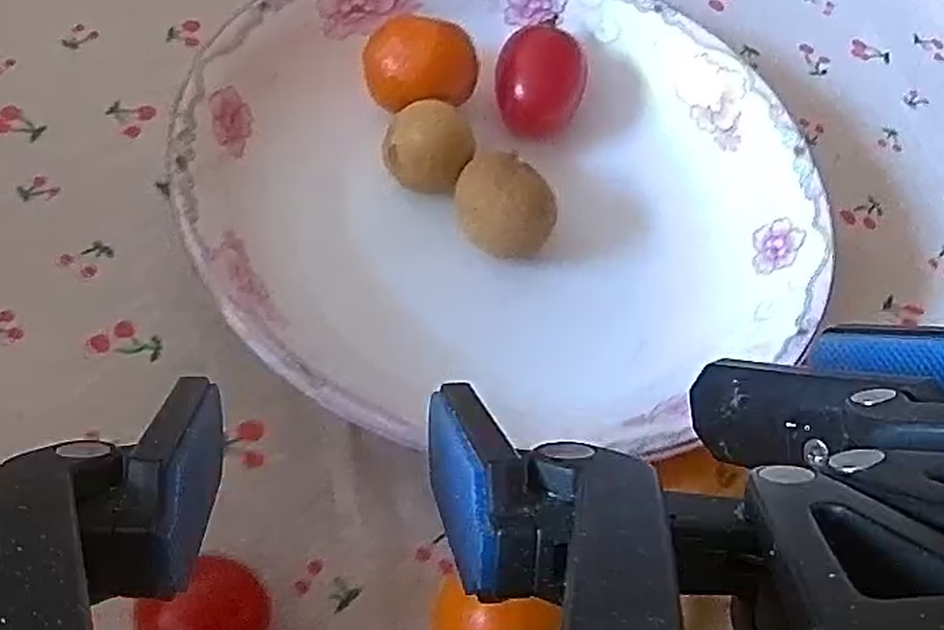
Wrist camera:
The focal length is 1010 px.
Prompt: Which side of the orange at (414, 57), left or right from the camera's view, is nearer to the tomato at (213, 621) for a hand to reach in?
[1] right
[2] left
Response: [2] left

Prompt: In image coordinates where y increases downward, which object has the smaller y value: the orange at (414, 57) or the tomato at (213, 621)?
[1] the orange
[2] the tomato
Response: [1] the orange

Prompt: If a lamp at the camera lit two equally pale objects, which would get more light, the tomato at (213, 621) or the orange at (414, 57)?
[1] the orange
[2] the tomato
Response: [2] the tomato

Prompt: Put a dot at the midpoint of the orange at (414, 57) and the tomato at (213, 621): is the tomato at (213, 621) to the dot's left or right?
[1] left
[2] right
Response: [1] left

